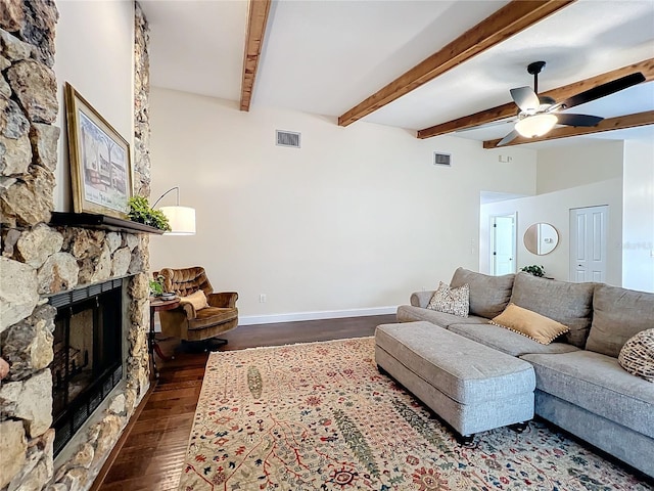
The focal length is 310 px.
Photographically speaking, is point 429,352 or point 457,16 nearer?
point 429,352

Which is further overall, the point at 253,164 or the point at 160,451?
the point at 253,164

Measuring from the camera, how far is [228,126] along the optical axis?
4.43m

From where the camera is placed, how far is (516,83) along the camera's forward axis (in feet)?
12.3

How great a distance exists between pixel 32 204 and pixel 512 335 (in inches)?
125

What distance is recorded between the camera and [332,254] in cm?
505

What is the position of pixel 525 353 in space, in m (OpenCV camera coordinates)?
(1.47, 0.80, 2.27)

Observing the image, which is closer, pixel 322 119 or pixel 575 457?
pixel 575 457

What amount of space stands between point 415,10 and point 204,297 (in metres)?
3.66

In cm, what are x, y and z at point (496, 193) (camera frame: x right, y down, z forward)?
(356, -109, 648)

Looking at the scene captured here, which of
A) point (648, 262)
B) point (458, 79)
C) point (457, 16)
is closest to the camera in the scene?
point (457, 16)

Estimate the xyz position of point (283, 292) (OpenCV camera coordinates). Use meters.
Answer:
(-0.67, 0.72, 4.77)

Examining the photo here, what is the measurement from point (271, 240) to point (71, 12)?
11.1 feet

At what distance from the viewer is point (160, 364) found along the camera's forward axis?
10.2 ft

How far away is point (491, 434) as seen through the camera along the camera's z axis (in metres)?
2.02

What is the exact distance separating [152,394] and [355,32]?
363 centimetres

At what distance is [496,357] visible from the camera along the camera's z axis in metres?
2.10

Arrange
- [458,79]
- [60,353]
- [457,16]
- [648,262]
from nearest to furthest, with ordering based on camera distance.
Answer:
[60,353] < [457,16] < [458,79] < [648,262]

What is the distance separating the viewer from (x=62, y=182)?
145 centimetres

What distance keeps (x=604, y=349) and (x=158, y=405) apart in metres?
3.32

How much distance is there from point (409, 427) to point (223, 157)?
3.98m

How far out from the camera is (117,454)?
1.81 meters

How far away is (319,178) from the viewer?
495 centimetres
